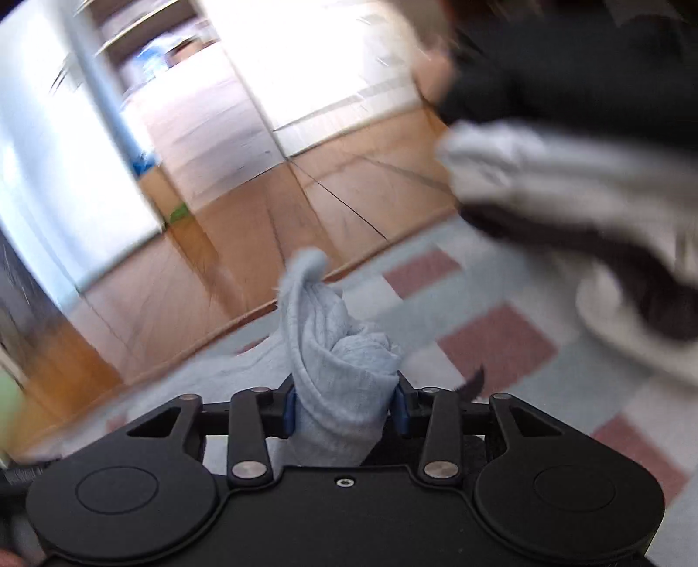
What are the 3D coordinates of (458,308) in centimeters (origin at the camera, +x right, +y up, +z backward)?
(10.2, -0.4, -27.7)

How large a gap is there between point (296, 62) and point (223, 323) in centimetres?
109.1

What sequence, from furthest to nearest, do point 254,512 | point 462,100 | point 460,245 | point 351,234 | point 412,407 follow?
1. point 351,234
2. point 460,245
3. point 462,100
4. point 412,407
5. point 254,512

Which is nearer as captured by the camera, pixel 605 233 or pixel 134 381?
pixel 605 233

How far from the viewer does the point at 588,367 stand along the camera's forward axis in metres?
0.176

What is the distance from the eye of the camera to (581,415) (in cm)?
15.6

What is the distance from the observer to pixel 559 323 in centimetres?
21.4

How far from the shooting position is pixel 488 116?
18.6 cm

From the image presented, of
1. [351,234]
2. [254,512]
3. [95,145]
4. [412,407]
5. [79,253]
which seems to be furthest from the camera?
[79,253]

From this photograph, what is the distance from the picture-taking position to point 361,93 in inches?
43.38

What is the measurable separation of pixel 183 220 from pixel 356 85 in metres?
0.913

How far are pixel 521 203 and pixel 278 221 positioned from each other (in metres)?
0.576

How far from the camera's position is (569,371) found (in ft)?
0.600

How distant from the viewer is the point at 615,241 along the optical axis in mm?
127

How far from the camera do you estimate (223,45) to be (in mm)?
874

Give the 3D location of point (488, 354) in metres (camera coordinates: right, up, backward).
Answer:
(0.110, -0.039, -0.228)

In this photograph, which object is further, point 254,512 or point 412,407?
point 412,407

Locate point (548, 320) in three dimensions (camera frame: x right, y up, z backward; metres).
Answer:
(0.163, -0.013, -0.222)

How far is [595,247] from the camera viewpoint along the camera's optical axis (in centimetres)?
14.3

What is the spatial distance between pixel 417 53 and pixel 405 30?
0.119 m

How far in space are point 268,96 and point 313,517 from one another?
1.322 meters

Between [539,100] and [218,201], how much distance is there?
4.116 feet
